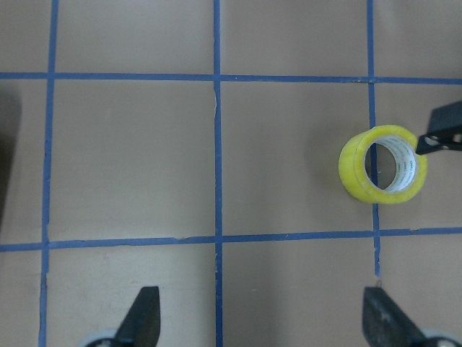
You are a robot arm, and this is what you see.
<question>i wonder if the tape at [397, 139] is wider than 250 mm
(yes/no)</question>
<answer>No</answer>
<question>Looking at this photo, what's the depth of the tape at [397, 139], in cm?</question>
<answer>About 48.1 cm from the camera.</answer>
